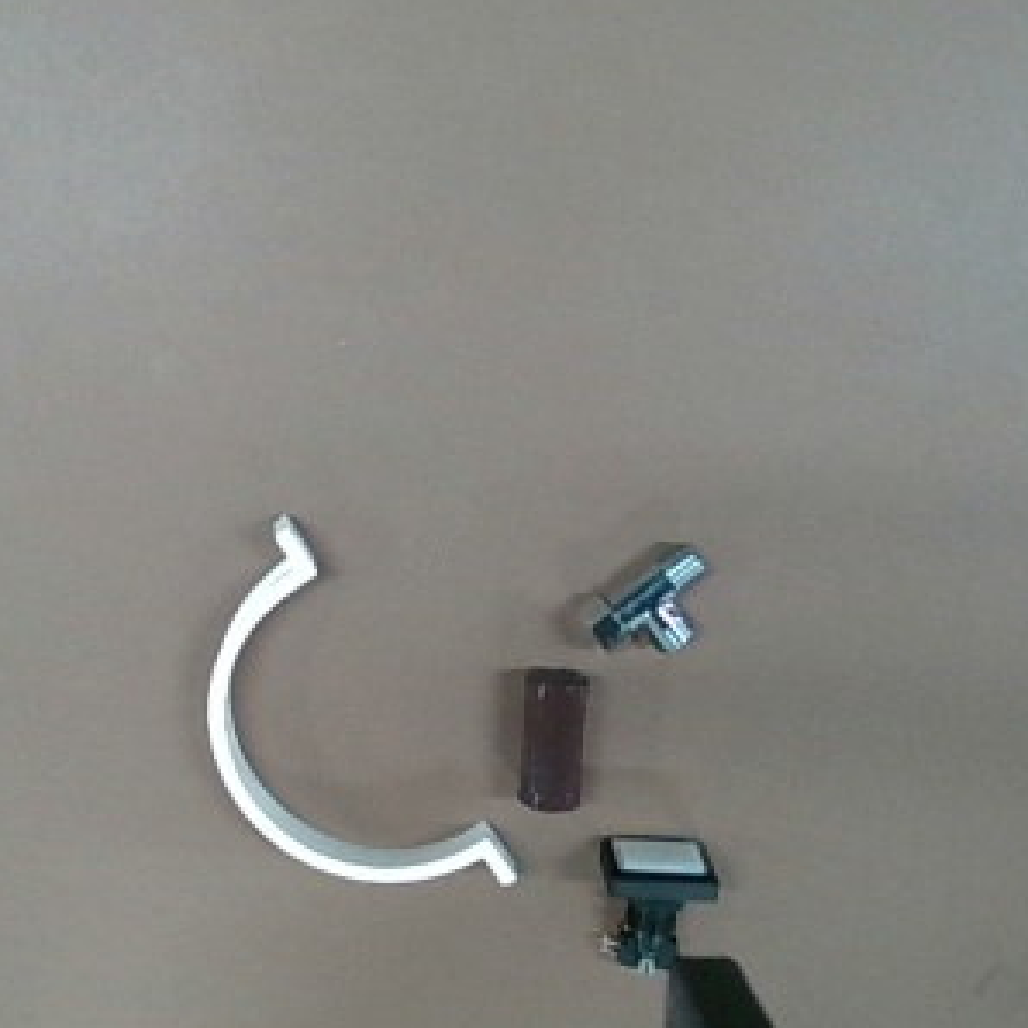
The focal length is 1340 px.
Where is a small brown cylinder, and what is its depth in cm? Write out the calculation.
Position in the image: (557, 698)
Edge pixels: (548, 810), (558, 672)
Apparent size = √((558 − 548)² + (810 − 672)²) = 138 px
Actual size ≈ 6.4 cm
Depth = focal length × actual size ÷ apparent size = 1340 × 6.4 ÷ 138 = 62.1 cm
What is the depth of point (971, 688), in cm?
62.5
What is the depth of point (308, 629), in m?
0.624
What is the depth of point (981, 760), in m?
0.631
